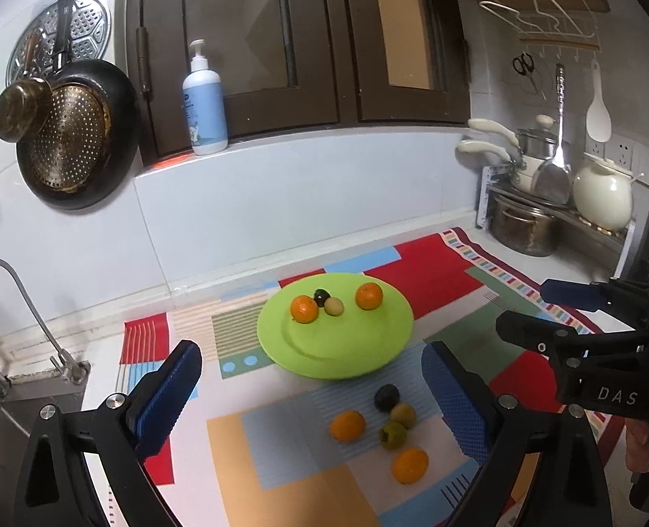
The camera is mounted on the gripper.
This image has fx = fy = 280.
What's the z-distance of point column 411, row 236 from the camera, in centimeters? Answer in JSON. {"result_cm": 57.0}
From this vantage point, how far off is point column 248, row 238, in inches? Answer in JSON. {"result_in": 17.6}
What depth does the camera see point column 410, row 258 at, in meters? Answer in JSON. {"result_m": 0.534}
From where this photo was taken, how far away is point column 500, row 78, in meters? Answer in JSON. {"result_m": 0.490}
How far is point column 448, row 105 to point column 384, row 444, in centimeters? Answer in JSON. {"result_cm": 69.9}
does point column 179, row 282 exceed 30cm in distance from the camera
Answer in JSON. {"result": true}
